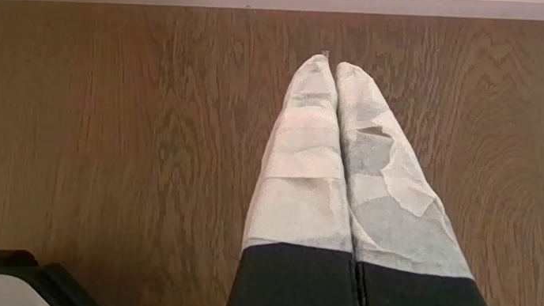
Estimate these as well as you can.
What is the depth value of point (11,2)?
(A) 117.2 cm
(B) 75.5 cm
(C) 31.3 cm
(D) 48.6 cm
B
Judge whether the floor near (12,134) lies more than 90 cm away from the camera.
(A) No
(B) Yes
A
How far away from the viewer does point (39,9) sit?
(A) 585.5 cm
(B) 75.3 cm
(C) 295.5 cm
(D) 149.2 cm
B
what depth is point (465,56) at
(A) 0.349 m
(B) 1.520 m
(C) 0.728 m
C
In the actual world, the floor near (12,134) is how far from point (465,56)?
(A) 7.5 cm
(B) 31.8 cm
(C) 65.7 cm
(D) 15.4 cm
C
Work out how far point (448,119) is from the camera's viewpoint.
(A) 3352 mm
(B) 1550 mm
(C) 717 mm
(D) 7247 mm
C
